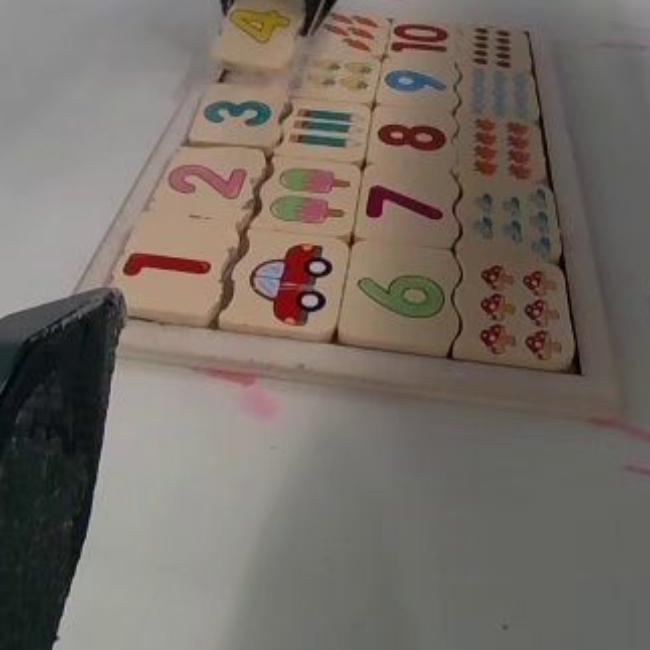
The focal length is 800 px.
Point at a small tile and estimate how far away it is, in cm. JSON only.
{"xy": [401, 288], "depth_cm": 20.0}
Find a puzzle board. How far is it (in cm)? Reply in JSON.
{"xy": [355, 218], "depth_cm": 22.4}
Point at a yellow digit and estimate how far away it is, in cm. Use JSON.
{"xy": [258, 23], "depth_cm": 28.9}
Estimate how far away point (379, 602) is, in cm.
14.1
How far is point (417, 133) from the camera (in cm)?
25.9
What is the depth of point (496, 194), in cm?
23.4
